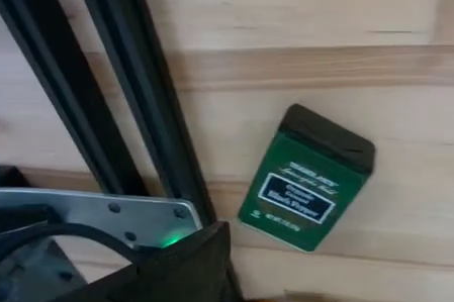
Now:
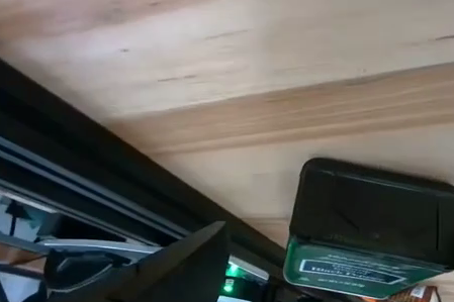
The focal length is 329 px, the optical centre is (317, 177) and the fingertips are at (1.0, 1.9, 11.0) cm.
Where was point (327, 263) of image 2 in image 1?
[284, 181]
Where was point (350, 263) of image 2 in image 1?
[302, 179]
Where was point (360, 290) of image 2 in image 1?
[294, 237]
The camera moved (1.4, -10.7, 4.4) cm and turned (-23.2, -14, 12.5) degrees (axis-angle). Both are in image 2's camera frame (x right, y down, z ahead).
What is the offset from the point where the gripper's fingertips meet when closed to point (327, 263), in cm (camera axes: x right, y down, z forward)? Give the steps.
Same point in image 1: (284, 181)
Lens distortion: small
Corrected for the turn = (284, 181) rotated by (23.2, 14, -12.5) degrees = (352, 39)
Disparity in y = 39 − 263 = -224 px
Pixels from centre = 39 − 177 = -138 px
Depth = (focal length × move down − pixels from centre × move ahead) ÷ disparity = (329 × (-10.7) − (-138) × 4.4) ÷ (-224) = (-3520.3 − (-607.2)) ÷ (-224) = -2913.1 ÷ (-224) = 13.0 cm
Right of the camera = (x − centre x) × depth ÷ focal length = (327 − 317) × 13.0 ÷ 329 = 0.4 cm
Down from the camera = (y − centre y) × depth ÷ focal length = (263 − 177) × 13.0 ÷ 329 = 3.4 cm
Offset = (right, down, depth) − fingertips = (0.4, 3.4, 13.0) − (1.0, 1.9, 11.0) = (-0.6, 1.5, 2.0) cm
Is that point where the fingertips would close? no
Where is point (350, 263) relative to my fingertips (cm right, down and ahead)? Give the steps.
Same point in image 1: (302, 179)
Lens distortion: small
Corrected for the turn = (302, 179) rotated by (23.2, 14, -12.5) degrees = (371, 32)
Disparity in y = 32 − 263 = -231 px
Pixels from centre = 32 − 177 = -145 px
Depth = (focal length × move down − pixels from centre × move ahead) ÷ disparity = (329 × (-10.7) − (-145) × 4.4) ÷ (-231) = (-3520.3 − (-638)) ÷ (-231) = -2882.3 ÷ (-231) = 12.5 cm
Right of the camera = (x − centre x) × depth ÷ focal length = (350 − 317) × 12.5 ÷ 329 = 1.3 cm
Down from the camera = (y − centre y) × depth ÷ focal length = (263 − 177) × 12.5 ÷ 329 = 3.3 cm
Offset = (right, down, depth) − fingertips = (1.3, 3.3, 12.5) − (1.0, 1.9, 11.0) = (0.3, 1.4, 1.5) cm
Is that point where the fingertips would close? no
